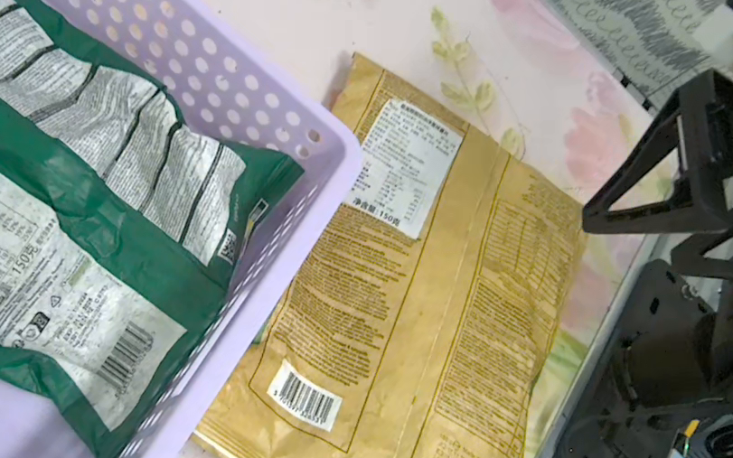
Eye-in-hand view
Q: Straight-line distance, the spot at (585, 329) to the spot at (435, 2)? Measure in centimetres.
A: Around 27.5 cm.
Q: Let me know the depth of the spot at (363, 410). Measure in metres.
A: About 0.360 m.
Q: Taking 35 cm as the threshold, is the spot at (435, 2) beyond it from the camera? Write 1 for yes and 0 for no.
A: 1
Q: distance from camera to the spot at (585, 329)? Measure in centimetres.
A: About 49.2 cm from the camera.
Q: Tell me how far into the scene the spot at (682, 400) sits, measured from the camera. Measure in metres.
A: Its depth is about 0.434 m.
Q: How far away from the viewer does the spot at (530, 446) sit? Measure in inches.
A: 16.9 in from the camera.
